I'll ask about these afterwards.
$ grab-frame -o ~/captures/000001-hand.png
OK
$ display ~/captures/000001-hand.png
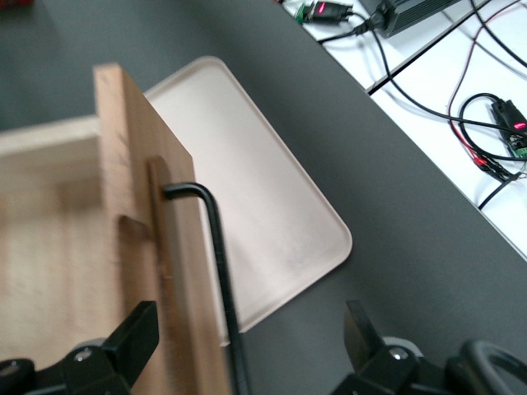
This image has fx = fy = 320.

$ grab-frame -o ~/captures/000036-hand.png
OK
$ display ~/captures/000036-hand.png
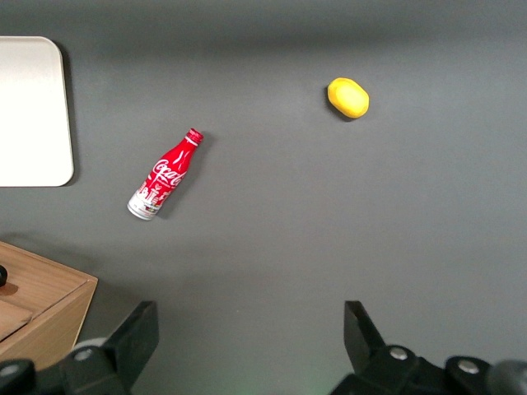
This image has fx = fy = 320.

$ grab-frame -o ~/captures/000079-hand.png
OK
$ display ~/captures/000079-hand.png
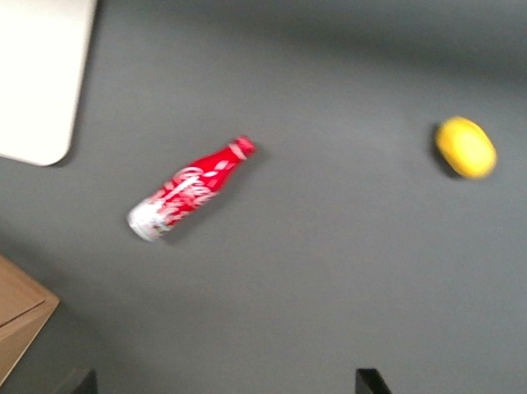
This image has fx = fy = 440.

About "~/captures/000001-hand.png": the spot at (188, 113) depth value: 20 inches
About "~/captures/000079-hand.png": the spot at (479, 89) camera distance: 24 inches
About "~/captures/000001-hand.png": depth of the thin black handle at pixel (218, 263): 7 inches
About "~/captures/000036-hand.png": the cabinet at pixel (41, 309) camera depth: 20 inches
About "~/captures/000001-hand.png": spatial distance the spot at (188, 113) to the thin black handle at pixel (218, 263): 14 inches
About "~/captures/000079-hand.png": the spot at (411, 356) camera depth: 25 inches
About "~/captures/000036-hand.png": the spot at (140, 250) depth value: 25 inches
